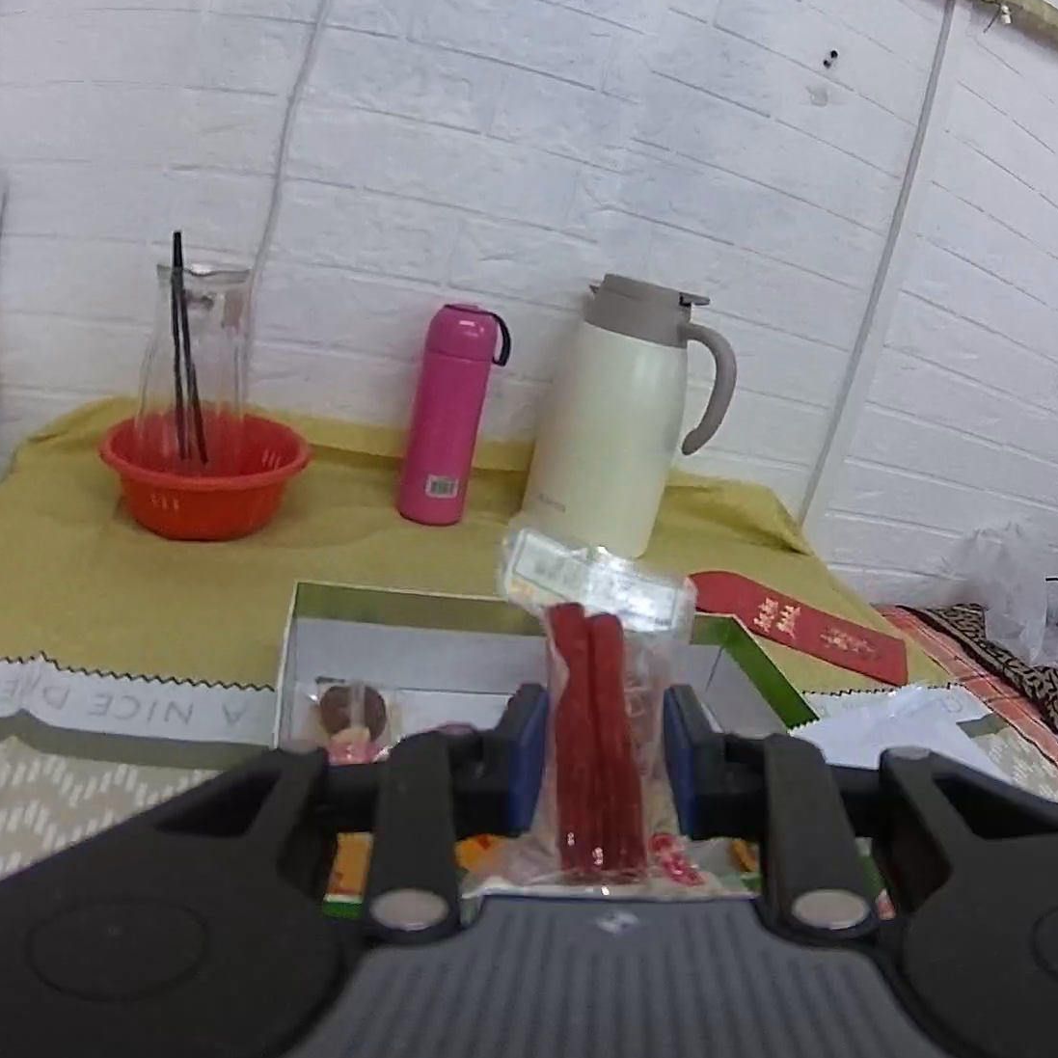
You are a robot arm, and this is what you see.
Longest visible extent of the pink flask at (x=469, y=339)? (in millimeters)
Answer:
202 millimeters or so.
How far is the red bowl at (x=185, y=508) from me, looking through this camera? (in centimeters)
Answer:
Approximately 46.6 centimeters.
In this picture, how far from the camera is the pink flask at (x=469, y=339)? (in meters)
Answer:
0.599 meters.
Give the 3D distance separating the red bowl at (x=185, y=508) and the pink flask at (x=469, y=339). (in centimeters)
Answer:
That's roughly 27.8 centimeters.
